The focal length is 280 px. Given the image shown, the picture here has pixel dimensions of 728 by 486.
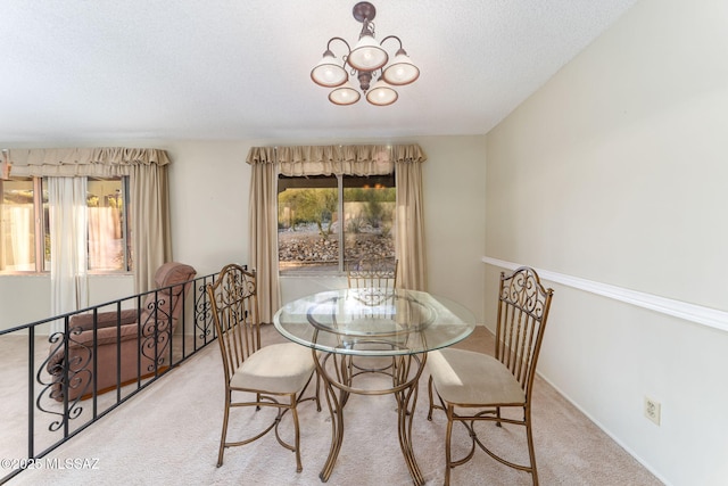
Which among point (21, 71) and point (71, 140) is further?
point (71, 140)

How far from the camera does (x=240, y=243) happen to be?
3.63 m

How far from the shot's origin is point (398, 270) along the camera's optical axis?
11.1 ft

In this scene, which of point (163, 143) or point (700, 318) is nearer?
point (700, 318)

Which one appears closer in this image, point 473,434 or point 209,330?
point 473,434

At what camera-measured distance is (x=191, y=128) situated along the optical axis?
3.19 meters

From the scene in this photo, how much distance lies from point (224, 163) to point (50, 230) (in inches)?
94.3

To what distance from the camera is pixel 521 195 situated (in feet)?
8.59

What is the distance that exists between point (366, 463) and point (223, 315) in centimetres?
111

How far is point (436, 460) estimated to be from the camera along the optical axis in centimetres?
147

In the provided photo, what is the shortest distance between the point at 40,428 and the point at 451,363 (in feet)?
8.94

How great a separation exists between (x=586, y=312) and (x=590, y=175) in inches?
35.7

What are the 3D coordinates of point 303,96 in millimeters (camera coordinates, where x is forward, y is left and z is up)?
(2469, 545, 1314)

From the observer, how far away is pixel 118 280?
3.59 metres

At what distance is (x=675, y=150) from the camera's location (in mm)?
1293

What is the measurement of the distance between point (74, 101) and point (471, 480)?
13.9ft

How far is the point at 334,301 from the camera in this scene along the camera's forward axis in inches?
85.7

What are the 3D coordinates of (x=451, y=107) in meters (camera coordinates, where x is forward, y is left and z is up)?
(2.71, -0.85, 1.33)

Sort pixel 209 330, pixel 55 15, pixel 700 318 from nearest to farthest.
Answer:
1. pixel 700 318
2. pixel 55 15
3. pixel 209 330

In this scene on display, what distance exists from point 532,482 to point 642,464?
2.14ft

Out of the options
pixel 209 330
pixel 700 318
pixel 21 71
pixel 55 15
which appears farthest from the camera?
pixel 209 330

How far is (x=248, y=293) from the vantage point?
191 cm

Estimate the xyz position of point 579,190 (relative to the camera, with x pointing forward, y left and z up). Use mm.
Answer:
(1893, -1480, 359)
